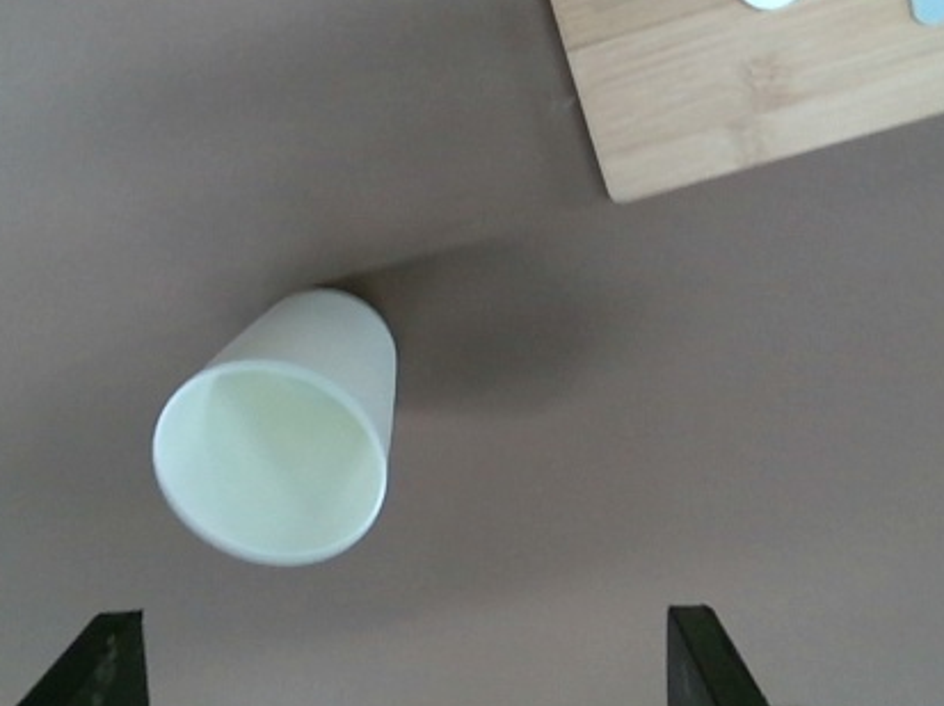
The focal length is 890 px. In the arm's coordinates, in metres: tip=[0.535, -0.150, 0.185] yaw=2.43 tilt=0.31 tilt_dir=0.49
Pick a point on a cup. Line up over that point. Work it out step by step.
Cup: at (273, 439)
Going straight down, the gripper lands at: (487, 264)
Error right in the picture ≈ -0.079 m
Error up in the picture ≈ -0.060 m
Picture right, in the arm's axes = (cos(yaw), sin(yaw)) = (cos(2.43), sin(2.43)) = (-0.757, 0.653)
Picture up, in the arm's axes = (-sin(yaw), cos(yaw)) = (-0.653, -0.757)
Move = error right · picture right + error up · picture up = -0.079 · (-0.757, 0.653) + (-0.060) · (-0.653, -0.757) = (0.099, -0.006) m
Target = tip + move = (0.535, -0.150) + (0.099, -0.006) = (0.634, -0.156) m
Length of the move = √(0.099² + (-0.006)²) = 0.099 m
Lined up before the move (within 0.02 m)? 0.099 ≥ 0.02, so no
